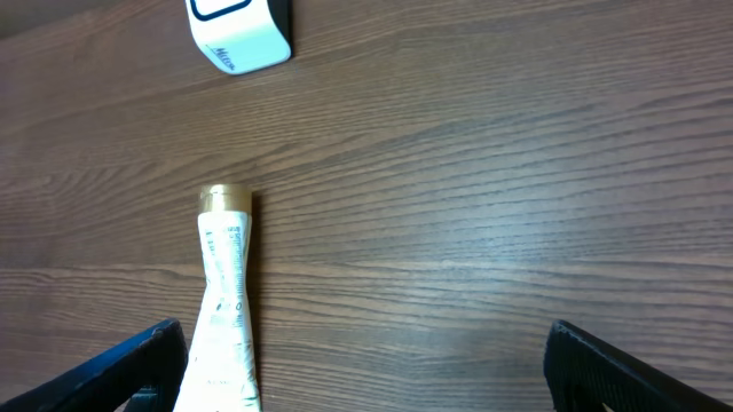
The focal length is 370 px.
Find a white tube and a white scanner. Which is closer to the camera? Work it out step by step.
White tube: pixel (220, 378), depth: about 30.9 cm
White scanner: pixel (241, 28), depth: about 35.3 cm
Compare the depths: 30.9 < 35.3
Answer: white tube
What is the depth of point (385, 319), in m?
0.309
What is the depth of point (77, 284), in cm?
43.6
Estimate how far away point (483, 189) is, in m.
0.303
